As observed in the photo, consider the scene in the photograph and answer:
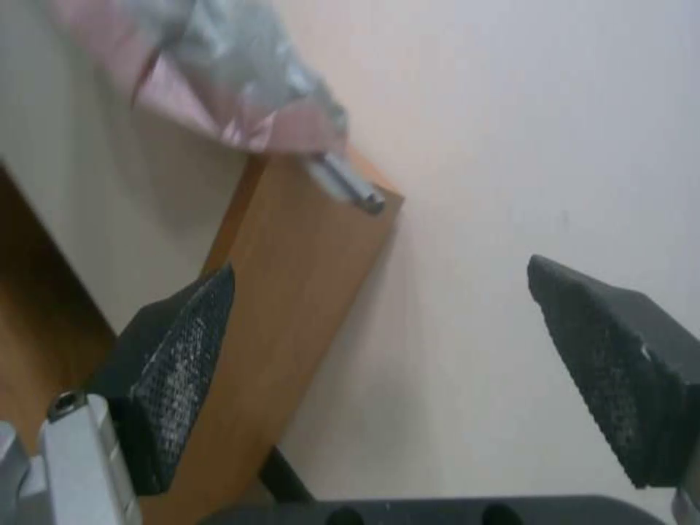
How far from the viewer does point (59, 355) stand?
0.455 meters

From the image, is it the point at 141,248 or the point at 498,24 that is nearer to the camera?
the point at 141,248

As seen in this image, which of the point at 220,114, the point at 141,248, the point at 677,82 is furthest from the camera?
the point at 677,82

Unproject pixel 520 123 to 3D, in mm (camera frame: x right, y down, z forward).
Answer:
(223, -134, 459)

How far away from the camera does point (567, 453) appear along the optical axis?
1.499 ft

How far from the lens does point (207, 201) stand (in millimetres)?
227

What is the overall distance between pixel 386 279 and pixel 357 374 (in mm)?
123

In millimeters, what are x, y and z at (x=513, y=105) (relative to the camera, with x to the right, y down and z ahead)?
(214, -152, 460)

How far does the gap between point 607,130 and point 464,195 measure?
0.174 meters

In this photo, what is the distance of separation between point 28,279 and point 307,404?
423 millimetres

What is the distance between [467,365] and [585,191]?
0.226 metres

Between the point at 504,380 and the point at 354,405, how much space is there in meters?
0.225

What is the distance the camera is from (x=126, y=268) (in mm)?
255

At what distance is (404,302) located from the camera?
1.719ft

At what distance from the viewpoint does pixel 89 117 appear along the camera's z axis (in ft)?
0.876

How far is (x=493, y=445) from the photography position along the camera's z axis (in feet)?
1.606

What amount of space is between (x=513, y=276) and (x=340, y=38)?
1.200 ft

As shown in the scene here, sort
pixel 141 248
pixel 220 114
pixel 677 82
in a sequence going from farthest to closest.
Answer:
pixel 677 82, pixel 141 248, pixel 220 114

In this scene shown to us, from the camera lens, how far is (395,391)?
1.756 feet

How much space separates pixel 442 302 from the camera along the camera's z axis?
19.88 inches

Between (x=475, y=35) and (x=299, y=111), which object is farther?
(x=475, y=35)

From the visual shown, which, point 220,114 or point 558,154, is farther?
point 558,154

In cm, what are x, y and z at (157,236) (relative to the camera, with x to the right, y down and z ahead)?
(-13.4, -1.2, 24.4)
